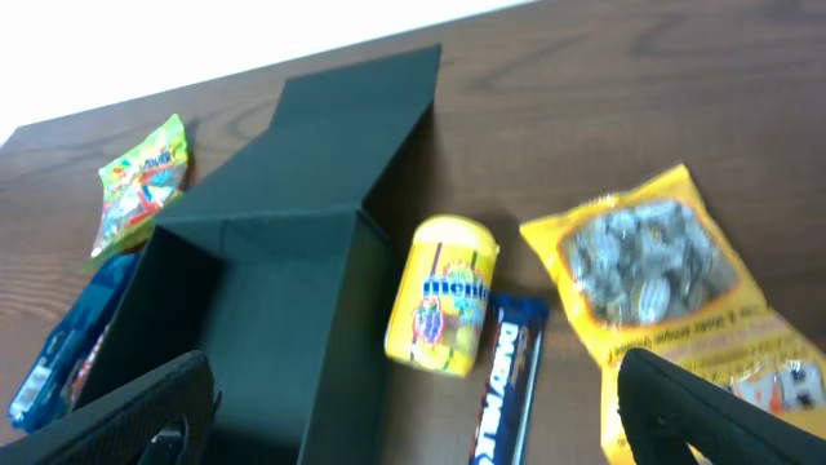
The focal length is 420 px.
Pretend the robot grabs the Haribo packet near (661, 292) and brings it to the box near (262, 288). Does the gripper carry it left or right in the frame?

left

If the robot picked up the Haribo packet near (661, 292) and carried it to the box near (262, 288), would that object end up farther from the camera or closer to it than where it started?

farther

